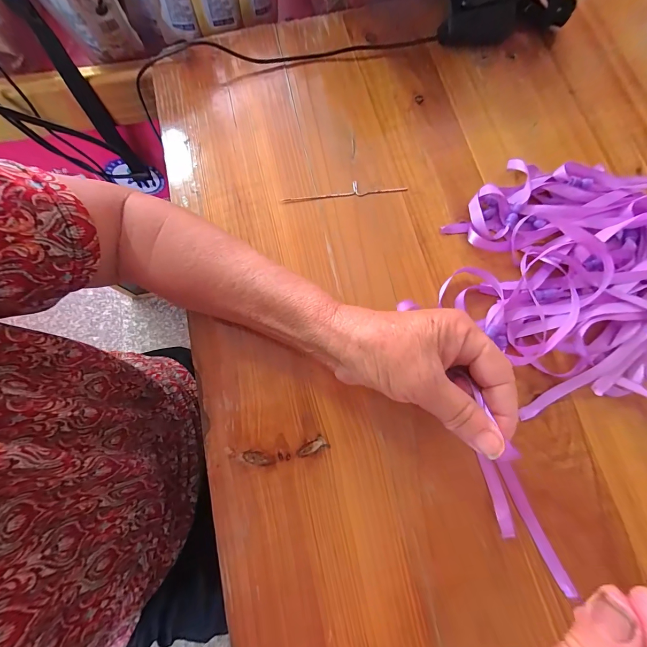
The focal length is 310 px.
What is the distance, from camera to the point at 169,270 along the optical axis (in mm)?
227

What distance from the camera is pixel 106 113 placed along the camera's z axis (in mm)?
415

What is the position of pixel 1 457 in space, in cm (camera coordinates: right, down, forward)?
(-17.8, 7.4, 17.2)

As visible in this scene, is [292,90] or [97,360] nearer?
[97,360]

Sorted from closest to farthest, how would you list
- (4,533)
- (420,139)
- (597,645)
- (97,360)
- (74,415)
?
(597,645) → (4,533) → (74,415) → (97,360) → (420,139)

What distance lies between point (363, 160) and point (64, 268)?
0.878 ft

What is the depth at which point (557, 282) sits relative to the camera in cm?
27.4

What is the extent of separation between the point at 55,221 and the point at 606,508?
0.435 metres

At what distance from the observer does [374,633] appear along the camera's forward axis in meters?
0.217

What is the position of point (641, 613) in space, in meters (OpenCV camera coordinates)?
(0.133, 0.121, 0.130)

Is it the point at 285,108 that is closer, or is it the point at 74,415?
the point at 74,415

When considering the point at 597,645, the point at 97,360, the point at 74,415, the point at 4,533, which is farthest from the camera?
the point at 97,360

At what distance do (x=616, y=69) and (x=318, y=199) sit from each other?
0.369 metres

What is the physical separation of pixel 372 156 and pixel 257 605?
398 mm

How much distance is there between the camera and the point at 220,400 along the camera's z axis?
268mm

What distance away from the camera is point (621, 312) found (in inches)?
9.83

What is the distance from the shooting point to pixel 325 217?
300mm

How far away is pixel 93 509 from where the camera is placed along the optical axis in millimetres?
256

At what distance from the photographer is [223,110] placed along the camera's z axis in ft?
1.091

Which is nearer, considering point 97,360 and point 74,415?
point 74,415

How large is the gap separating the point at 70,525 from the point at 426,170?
431 millimetres

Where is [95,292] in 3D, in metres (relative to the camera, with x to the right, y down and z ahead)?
(-0.776, -0.106, 1.058)

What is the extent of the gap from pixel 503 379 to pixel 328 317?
108 mm
